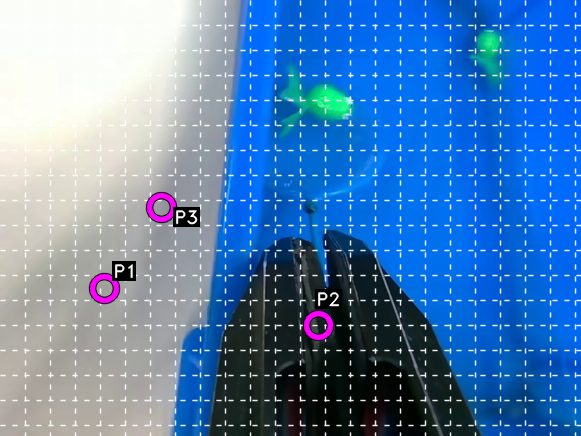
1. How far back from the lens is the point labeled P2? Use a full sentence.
The camera depth at the point labeled P2 is 6.2 centimetres.
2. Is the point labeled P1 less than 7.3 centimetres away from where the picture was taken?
No
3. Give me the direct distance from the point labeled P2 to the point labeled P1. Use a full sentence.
The distance from the point labeled P2 to the point labeled P1 is 9.9 centimetres.
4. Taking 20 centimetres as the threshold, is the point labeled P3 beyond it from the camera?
No
